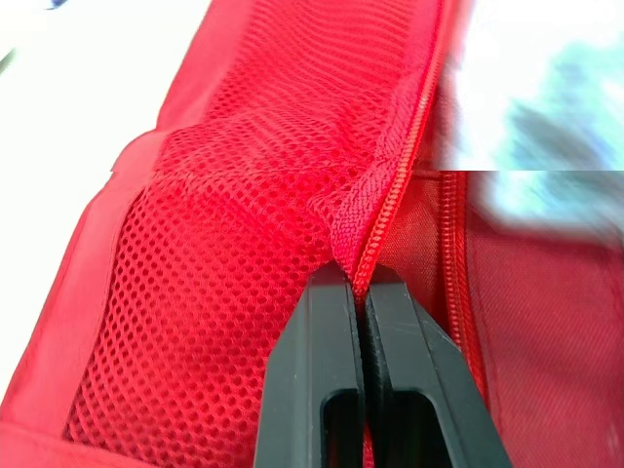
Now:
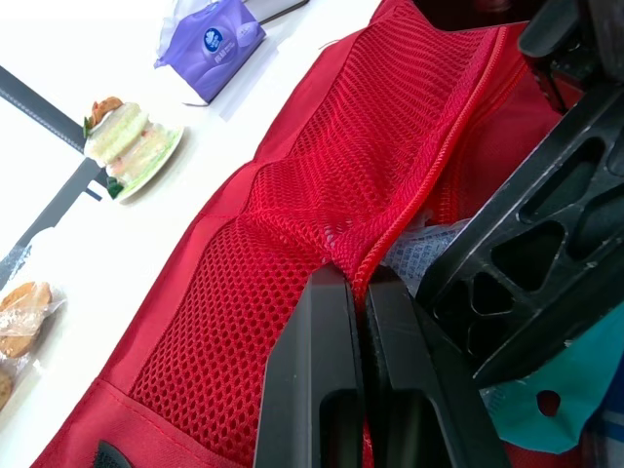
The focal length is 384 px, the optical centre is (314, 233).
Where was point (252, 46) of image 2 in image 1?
out of view
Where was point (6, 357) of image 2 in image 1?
out of view
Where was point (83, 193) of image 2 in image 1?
out of view
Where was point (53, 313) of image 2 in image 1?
out of view
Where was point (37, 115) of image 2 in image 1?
out of view
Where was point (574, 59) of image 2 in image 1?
out of view
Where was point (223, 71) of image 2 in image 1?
out of view
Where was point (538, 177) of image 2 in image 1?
moved
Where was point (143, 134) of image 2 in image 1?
out of view
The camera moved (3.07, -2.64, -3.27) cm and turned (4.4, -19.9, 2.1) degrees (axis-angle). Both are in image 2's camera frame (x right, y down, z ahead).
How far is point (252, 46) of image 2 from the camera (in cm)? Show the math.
Same point in image 1: out of view, so can't triangulate
Depth ≈ 53.5 cm
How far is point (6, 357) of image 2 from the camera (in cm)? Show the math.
Same point in image 1: out of view, so can't triangulate
Depth ≈ 37.0 cm
